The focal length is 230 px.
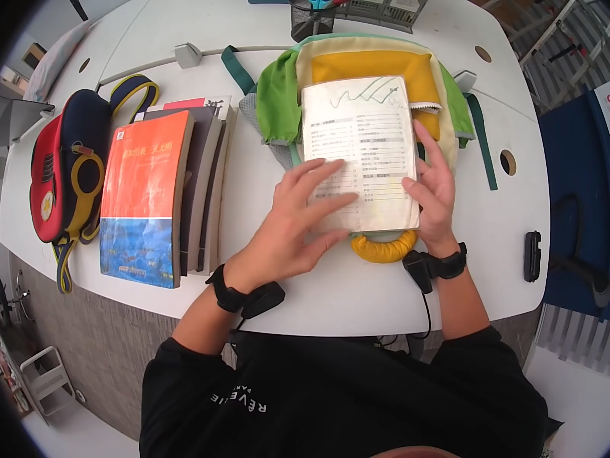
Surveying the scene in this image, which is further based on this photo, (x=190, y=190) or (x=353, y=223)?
(x=353, y=223)

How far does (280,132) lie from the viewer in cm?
30.0

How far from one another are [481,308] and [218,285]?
39.1cm

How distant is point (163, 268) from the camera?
226 millimetres

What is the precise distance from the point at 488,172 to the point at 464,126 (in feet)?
0.501

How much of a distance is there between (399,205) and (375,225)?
4.0cm

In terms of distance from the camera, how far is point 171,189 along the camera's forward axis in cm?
22.4

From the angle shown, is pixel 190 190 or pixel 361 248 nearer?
pixel 190 190

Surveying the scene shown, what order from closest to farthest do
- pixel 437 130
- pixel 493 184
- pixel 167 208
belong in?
pixel 167 208, pixel 437 130, pixel 493 184

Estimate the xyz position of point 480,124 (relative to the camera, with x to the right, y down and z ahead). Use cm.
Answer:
(34.8, -21.4, 33.7)

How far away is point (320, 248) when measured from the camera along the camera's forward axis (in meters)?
0.262

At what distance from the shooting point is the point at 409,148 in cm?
25.9

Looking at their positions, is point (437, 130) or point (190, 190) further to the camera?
point (437, 130)

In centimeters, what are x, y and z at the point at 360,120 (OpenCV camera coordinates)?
(6.9, -13.8, 26.9)

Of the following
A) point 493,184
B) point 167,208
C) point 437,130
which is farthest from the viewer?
point 493,184

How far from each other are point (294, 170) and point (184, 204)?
0.449 ft

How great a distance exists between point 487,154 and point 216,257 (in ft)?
1.736

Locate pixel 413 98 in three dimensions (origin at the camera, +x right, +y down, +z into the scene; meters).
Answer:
(0.143, -0.177, 0.254)

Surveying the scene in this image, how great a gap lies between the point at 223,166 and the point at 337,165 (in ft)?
0.597

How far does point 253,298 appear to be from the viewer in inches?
11.21

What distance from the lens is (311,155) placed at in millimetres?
297

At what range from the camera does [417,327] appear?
0.333 m

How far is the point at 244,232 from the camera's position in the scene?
0.340 metres
